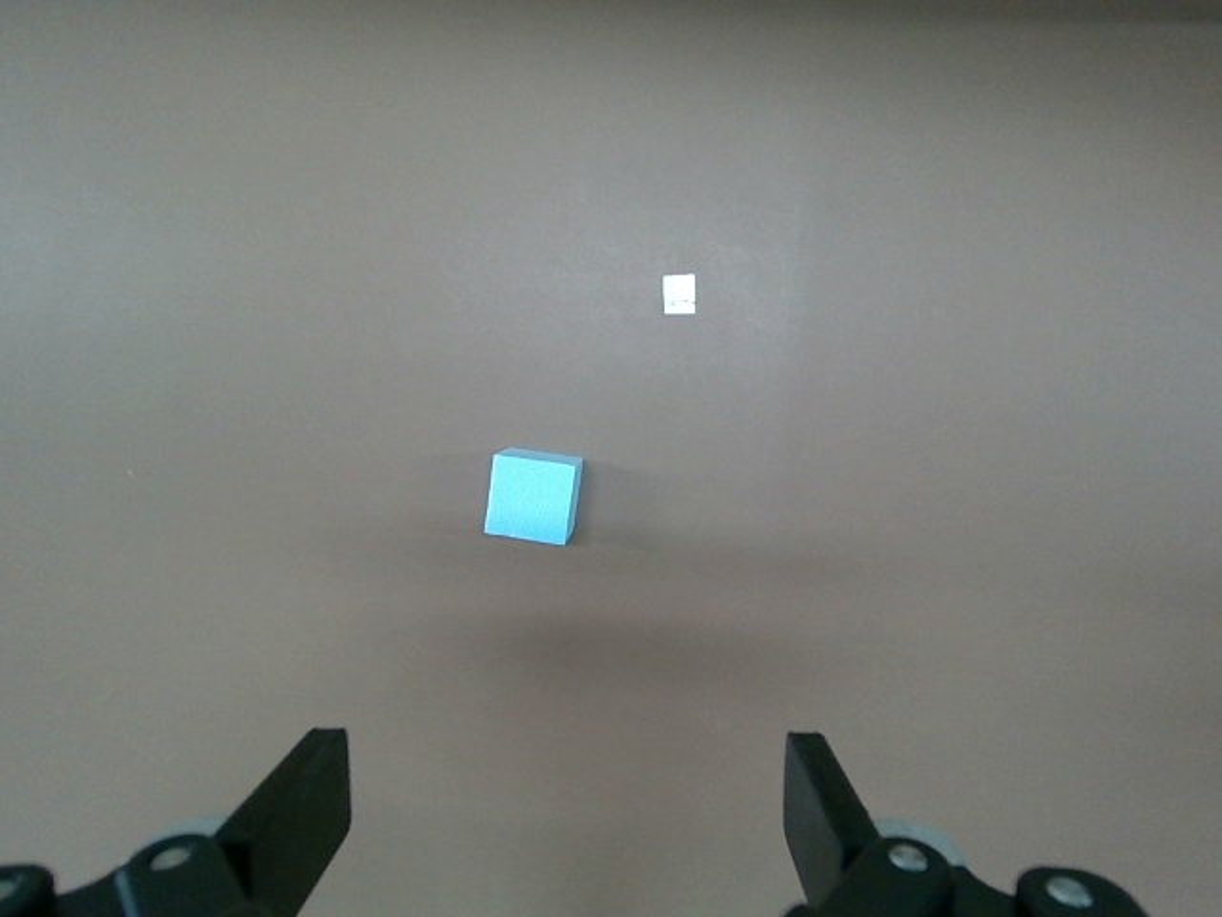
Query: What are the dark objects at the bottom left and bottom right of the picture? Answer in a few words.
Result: Black gripper fingers
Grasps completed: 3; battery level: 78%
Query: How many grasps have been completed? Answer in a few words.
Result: 3 grasps
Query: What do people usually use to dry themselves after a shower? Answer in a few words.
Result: A towel
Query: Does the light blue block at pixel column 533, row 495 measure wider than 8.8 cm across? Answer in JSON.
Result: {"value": false}
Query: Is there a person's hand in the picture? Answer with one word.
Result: No
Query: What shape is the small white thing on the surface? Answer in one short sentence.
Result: It is roughly square.
